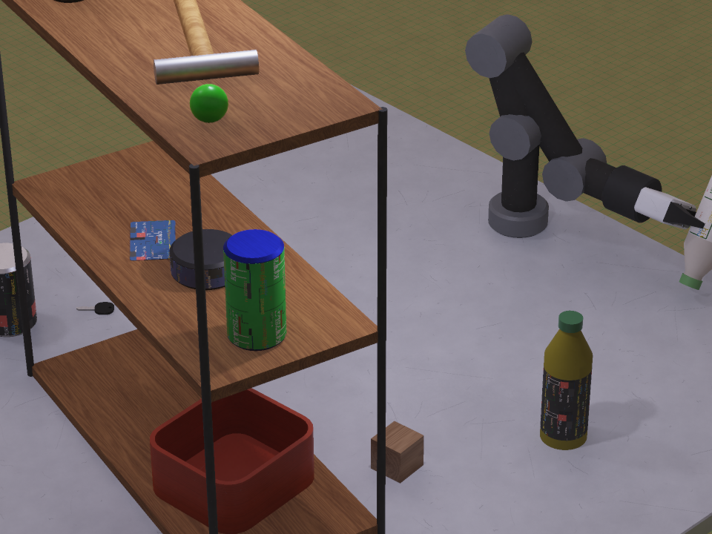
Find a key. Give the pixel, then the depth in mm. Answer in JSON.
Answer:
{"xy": [99, 308], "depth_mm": 2887}

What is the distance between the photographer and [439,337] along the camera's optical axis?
2.832m

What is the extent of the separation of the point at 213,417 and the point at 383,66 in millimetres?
2397

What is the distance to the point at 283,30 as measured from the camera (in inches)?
198.40

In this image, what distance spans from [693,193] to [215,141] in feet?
7.961

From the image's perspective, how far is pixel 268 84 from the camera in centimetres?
222.2

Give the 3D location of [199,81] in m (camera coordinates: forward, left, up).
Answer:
(2.228, 0.167, 0.198)

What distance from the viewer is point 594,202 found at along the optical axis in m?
4.363

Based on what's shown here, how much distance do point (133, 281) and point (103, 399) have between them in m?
0.325

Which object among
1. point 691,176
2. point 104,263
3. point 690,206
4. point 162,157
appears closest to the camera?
point 104,263

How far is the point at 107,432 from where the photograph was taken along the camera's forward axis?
263.2 centimetres

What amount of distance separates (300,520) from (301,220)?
27.76 inches

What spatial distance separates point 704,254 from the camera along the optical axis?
2.860m

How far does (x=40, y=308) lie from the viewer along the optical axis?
2.894 metres

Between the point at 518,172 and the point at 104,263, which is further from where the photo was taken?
the point at 518,172

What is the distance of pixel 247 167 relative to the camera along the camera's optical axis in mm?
3219

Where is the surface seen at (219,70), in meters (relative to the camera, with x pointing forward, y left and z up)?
(2.219, 0.145, 0.210)

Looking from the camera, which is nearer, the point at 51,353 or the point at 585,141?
the point at 51,353

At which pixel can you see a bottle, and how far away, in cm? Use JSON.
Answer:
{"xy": [567, 386], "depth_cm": 257.0}
